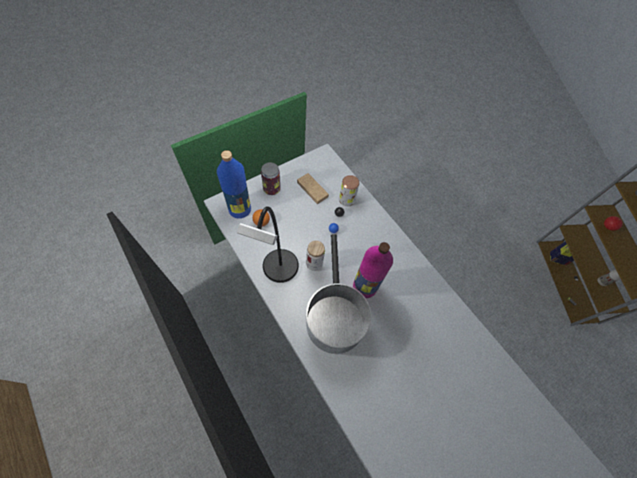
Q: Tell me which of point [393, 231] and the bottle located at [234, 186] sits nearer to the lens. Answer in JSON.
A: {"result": "bottle located at [234, 186]"}
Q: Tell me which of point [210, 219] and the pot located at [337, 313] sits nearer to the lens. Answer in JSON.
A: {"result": "pot located at [337, 313]"}
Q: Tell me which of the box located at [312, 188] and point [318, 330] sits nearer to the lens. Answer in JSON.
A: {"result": "point [318, 330]"}
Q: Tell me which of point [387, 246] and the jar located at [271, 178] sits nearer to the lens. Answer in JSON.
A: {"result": "point [387, 246]"}
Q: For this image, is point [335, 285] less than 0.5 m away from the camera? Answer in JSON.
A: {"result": false}
